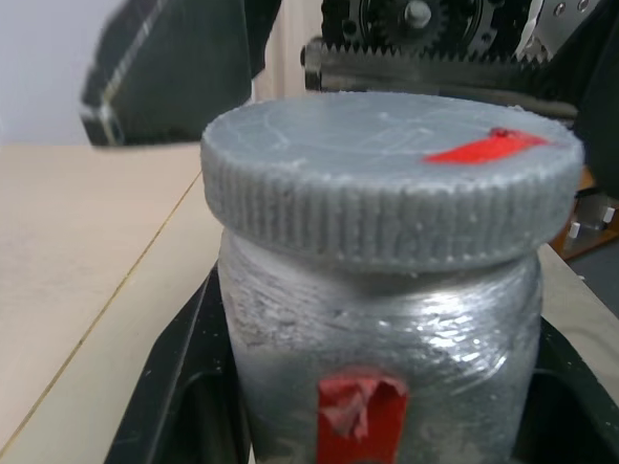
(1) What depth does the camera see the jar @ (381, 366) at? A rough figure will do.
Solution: Its depth is about 5 cm.
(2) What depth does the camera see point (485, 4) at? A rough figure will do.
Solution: Its depth is about 9 cm.
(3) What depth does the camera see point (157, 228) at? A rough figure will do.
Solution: Its depth is about 39 cm.
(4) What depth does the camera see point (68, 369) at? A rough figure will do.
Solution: Its depth is about 25 cm.
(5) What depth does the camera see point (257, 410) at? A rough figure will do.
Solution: Its depth is about 6 cm.
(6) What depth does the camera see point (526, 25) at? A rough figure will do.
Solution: Its depth is about 9 cm.
